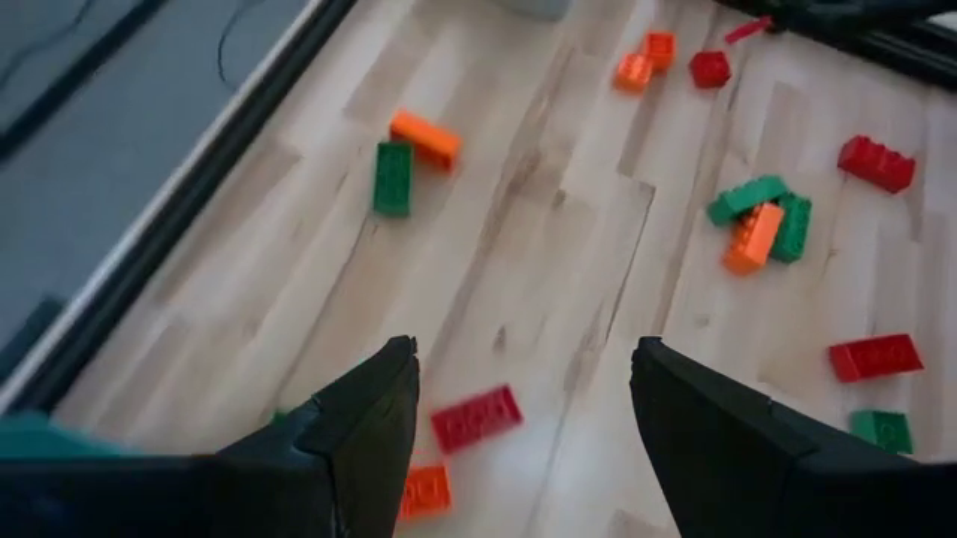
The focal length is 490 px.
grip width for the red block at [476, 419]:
2.8 centimetres.
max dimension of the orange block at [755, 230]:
6.8 centimetres.
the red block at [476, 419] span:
6.1 centimetres.
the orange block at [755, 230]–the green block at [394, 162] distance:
32.4 centimetres.
